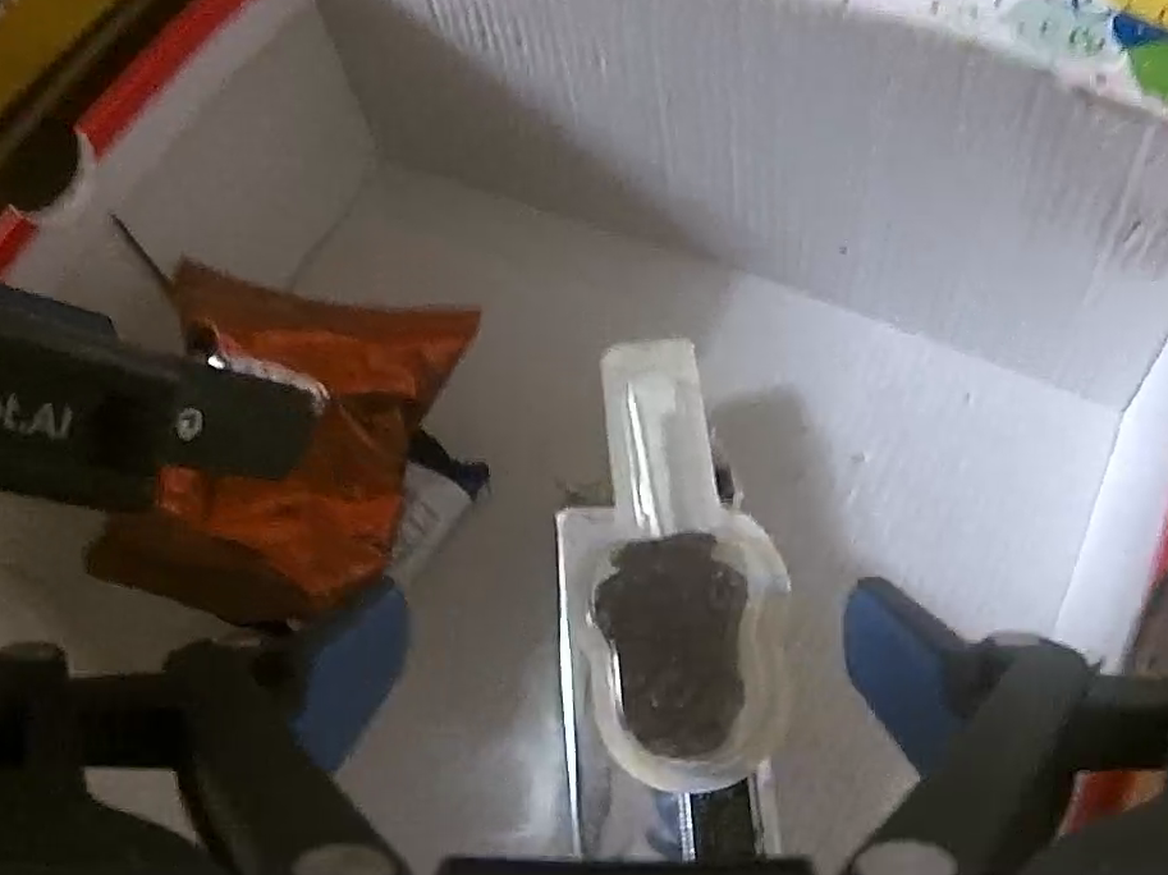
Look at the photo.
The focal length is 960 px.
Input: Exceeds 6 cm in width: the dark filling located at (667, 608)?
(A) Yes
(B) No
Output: (B)
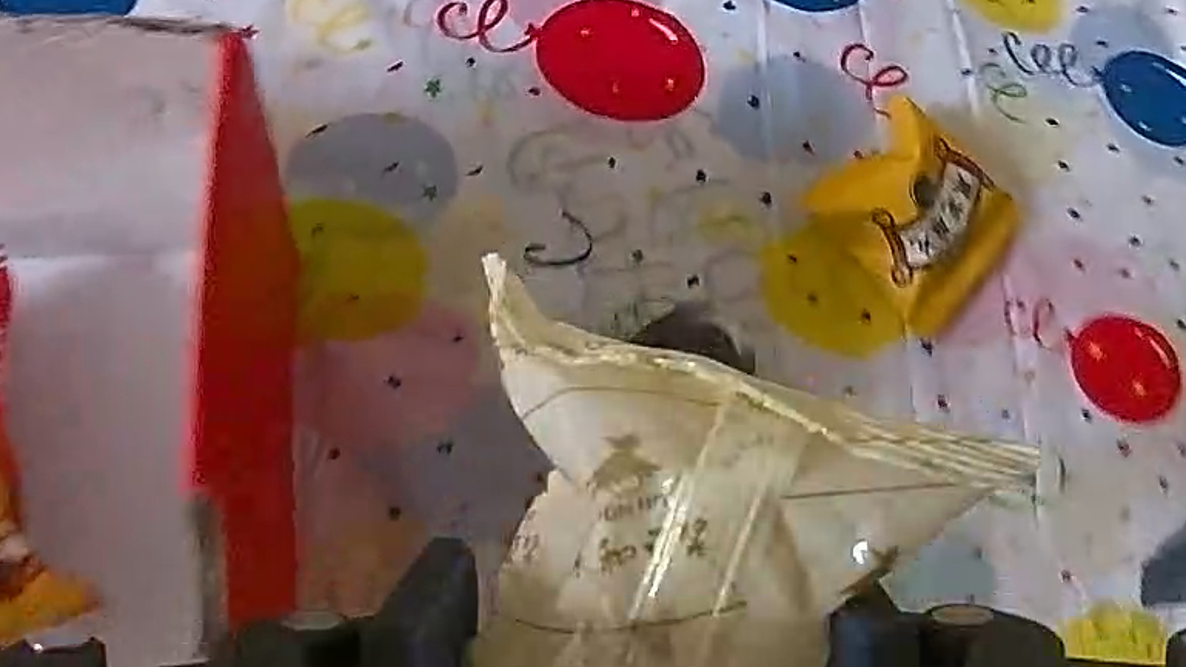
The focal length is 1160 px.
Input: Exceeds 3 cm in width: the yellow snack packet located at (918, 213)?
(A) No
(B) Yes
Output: (B)
